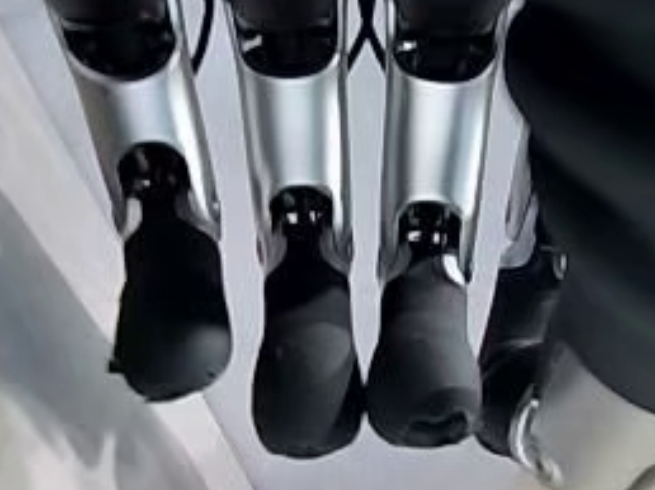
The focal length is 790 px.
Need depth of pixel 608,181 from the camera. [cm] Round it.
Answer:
I'd say 6 cm.
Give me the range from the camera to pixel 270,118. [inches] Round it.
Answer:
Roughly 5 in.
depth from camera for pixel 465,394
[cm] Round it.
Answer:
It's 13 cm away.
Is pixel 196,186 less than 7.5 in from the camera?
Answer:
Yes.
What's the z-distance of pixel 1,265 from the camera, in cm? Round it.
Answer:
That's 14 cm.
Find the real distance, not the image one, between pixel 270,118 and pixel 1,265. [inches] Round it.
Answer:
About 2 in apart.
